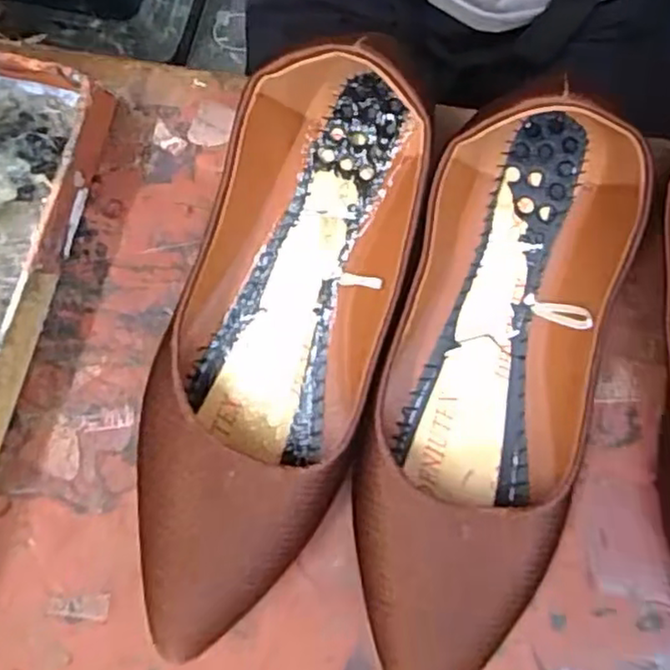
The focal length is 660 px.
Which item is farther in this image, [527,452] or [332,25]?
[332,25]

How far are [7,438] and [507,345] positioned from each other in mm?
220

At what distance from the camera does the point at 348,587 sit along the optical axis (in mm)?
307

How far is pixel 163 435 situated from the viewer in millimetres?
286

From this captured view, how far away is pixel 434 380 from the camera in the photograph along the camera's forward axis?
0.972 feet

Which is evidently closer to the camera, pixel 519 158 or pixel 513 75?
pixel 519 158

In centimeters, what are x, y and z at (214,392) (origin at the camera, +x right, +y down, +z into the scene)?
(-4.8, 2.1, 31.1)

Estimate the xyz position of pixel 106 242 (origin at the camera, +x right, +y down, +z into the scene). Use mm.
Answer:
(-103, -46, 329)

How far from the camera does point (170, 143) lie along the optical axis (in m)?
0.323

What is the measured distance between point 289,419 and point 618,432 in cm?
14.4

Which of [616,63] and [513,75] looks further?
[513,75]

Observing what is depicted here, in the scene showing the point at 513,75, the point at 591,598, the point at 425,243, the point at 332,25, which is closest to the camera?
the point at 425,243

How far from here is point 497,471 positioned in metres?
0.293

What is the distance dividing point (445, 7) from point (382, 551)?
295 millimetres

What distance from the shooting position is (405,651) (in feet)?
0.907

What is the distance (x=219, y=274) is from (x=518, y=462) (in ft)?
0.501

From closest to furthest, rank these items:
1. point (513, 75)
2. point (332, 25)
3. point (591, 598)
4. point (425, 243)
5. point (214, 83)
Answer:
point (425, 243)
point (591, 598)
point (214, 83)
point (332, 25)
point (513, 75)

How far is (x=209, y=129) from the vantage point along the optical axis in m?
0.320

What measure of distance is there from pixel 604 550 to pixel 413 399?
4.03 inches

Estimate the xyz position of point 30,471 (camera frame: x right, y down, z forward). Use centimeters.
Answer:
(-12.6, 5.3, 33.2)

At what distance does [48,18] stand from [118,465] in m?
0.918

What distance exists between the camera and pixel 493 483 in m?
0.294

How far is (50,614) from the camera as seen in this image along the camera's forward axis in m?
0.330
